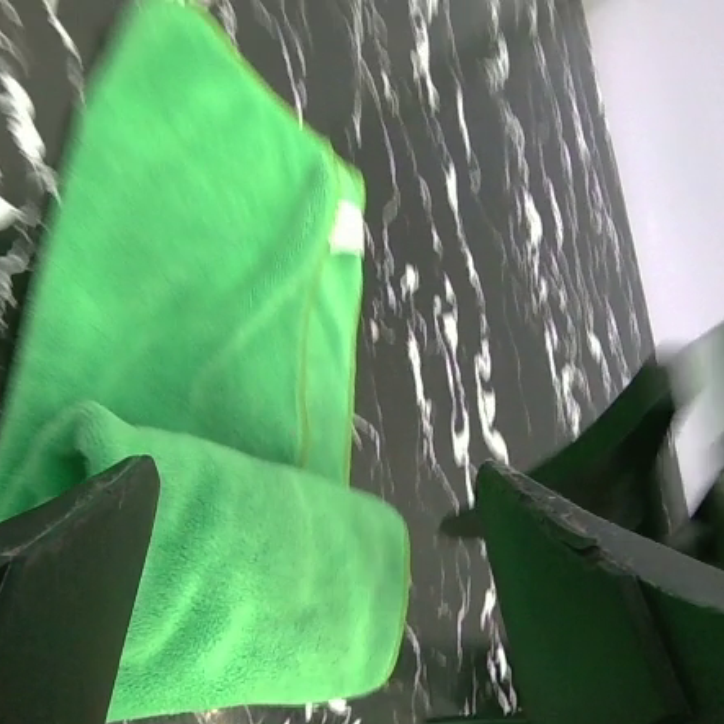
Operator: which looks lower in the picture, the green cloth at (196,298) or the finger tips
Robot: the finger tips
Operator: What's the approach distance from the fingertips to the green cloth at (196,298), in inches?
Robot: 4.9
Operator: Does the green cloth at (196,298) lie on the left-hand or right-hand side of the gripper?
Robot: left
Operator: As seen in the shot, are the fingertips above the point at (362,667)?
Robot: yes
